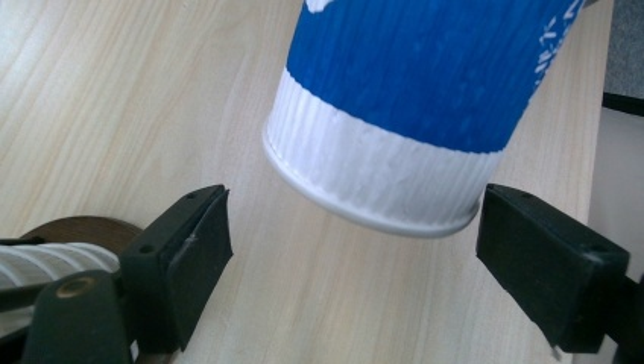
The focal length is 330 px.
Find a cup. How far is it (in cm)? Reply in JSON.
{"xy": [412, 75], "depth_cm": 6.8}
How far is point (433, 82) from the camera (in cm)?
6.8
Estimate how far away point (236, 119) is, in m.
0.204
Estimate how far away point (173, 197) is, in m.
0.194
